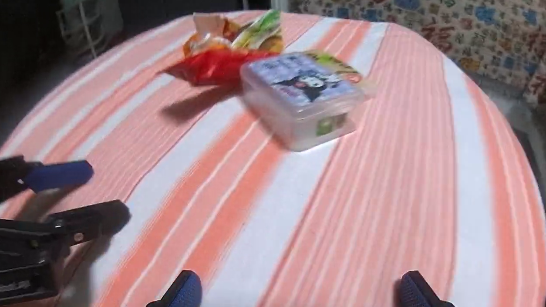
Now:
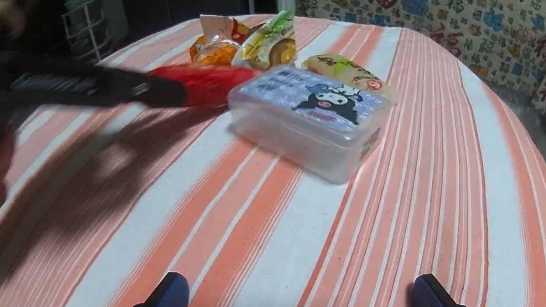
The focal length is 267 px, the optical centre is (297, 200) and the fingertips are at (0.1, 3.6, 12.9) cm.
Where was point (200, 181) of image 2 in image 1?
[192, 166]
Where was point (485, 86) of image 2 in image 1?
[468, 80]
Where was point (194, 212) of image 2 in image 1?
[186, 194]
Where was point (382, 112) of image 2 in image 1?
[350, 99]
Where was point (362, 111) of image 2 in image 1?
[327, 94]
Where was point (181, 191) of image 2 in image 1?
[176, 176]
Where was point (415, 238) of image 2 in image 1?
[384, 216]
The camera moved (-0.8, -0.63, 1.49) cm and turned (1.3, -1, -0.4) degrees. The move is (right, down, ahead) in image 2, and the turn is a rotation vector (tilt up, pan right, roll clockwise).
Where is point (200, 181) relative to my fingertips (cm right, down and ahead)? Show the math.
Match in image 1: (192, 166)
Lens distortion: small
Without the rotation = (192, 166) rotated by (-1.3, 1, 0.4) degrees = (198, 172)
Shift in y = 172 - 181 = -9 px, too small to triangulate
Depth by eye ≈ 14.1 cm
Right of the camera ≈ -5.4 cm
Down from the camera ≈ -1.1 cm
From the fingertips = (right, down, depth) - fingertips = (-5.4, -1.1, 14.1) - (0.1, 3.6, 12.9) = (-5.5, -4.7, 1.2) cm
Would closing now pinch that exact spot? no
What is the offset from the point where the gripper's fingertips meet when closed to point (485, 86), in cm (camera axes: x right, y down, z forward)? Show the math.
Match in image 1: (468, 80)
Lens distortion: too large to triangulate
Depth by eye ≈ 21.3 cm
Right of the camera ≈ 20.1 cm
Down from the camera ≈ -12.1 cm
From the fingertips = (right, down, depth) - fingertips = (20.1, -12.1, 21.3) - (0.1, 3.6, 12.9) = (20.0, -15.7, 8.4) cm
Would closing now pinch that exact spot? no
